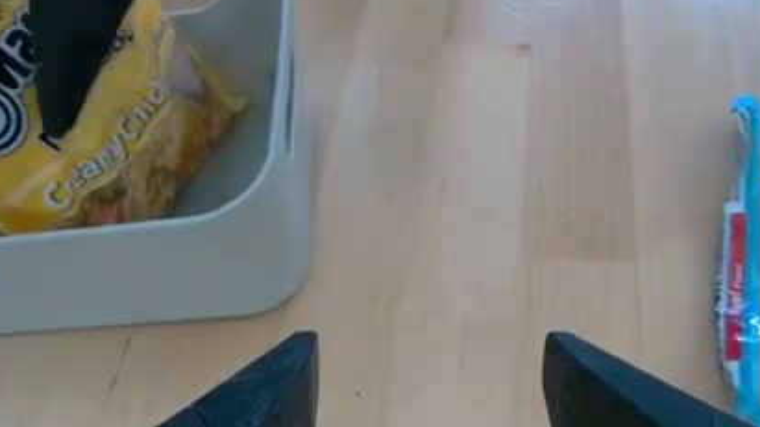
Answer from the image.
### With x growing to the right, is centre_x minus the pale grey bin located at column 209, row 263's x greater than zero?
Yes.

### Sliding the camera sideways to centre the pale grey bin located at column 209, row 263, which way should it move, right or left?
Left.

